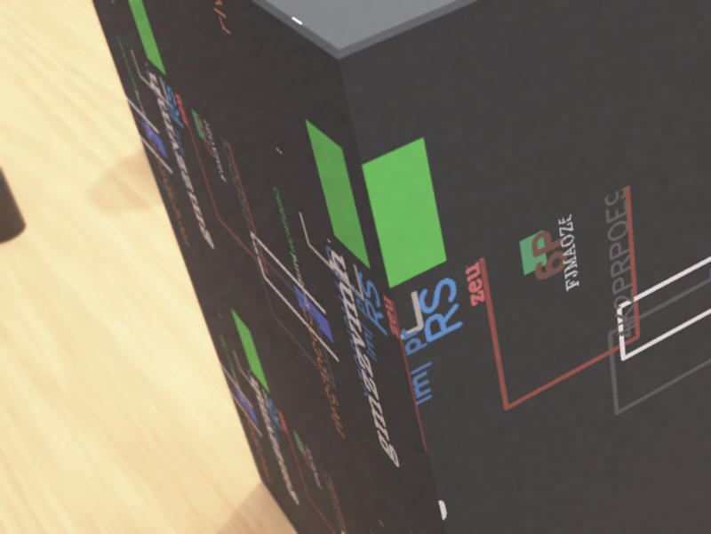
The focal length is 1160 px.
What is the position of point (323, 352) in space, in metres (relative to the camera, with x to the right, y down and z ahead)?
(-0.006, 0.017, 0.223)

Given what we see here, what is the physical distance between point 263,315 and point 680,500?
3.84 inches

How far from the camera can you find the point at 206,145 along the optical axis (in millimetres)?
238

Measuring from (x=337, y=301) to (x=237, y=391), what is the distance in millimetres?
152

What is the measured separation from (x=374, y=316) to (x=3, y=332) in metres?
0.336

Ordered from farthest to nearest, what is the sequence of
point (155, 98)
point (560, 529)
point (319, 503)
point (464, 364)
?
point (319, 503) > point (155, 98) > point (560, 529) > point (464, 364)

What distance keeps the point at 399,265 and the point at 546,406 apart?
4.6 centimetres

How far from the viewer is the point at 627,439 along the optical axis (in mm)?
212

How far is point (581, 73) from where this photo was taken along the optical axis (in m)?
0.167

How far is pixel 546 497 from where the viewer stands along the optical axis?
208mm

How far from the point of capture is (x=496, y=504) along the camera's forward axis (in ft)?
0.664

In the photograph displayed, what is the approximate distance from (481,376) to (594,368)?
2.4 centimetres

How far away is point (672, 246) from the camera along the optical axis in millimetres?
194

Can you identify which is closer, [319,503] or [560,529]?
[560,529]

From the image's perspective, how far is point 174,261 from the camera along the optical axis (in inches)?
19.69

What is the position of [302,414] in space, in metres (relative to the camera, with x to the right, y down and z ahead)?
(-0.012, 0.034, 0.269)

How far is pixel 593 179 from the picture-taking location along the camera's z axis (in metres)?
0.178

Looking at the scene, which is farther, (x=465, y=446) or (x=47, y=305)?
(x=47, y=305)

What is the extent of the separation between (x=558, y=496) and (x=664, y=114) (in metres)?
0.073

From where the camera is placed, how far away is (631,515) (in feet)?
0.733

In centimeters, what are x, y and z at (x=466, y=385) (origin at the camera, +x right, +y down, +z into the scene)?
(1.8, 1.9, 18.5)

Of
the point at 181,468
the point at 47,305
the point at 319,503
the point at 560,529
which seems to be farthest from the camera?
the point at 47,305

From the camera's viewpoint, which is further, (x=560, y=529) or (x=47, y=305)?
(x=47, y=305)
